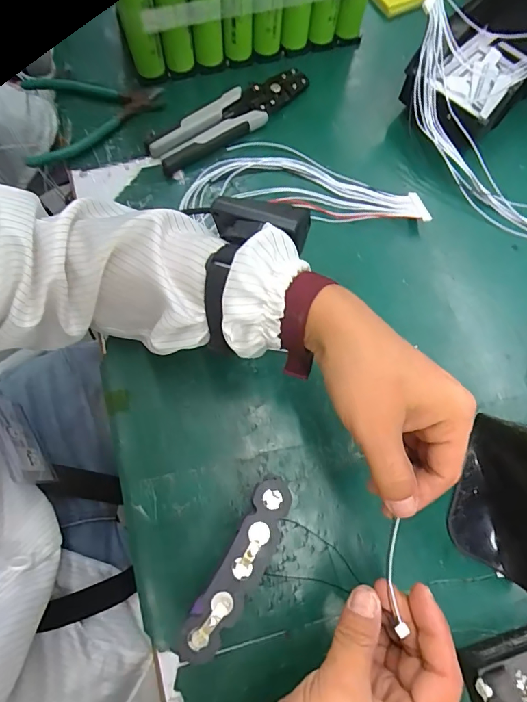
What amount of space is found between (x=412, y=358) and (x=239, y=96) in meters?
0.378

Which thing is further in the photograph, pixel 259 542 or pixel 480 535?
pixel 480 535

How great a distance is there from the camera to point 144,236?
0.288 m

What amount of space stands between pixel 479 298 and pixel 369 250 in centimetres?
11.7

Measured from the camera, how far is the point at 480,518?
340 mm

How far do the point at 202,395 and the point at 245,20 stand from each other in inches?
15.67

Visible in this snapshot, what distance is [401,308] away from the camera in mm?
407

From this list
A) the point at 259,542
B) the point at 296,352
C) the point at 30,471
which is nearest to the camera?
the point at 259,542

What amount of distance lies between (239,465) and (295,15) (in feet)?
1.590

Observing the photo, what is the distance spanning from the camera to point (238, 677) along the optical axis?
301mm

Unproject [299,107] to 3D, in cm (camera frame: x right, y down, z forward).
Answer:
(4.2, -28.7, 49.9)

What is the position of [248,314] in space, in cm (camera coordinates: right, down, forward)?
(-1.0, -2.4, 27.5)

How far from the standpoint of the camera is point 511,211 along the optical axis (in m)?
0.440

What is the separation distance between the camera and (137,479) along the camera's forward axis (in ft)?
1.119

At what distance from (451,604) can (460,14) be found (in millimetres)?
582

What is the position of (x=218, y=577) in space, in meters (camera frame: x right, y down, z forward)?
(-0.027, 0.137, 0.254)

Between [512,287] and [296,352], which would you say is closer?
[296,352]

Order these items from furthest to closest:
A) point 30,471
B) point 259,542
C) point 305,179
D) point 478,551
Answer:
1. point 305,179
2. point 30,471
3. point 478,551
4. point 259,542

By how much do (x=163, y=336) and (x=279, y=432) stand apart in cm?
12.8

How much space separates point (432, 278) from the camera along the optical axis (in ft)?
1.380

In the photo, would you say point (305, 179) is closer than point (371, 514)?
No

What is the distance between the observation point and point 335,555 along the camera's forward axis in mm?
329

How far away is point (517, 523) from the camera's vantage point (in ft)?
1.079
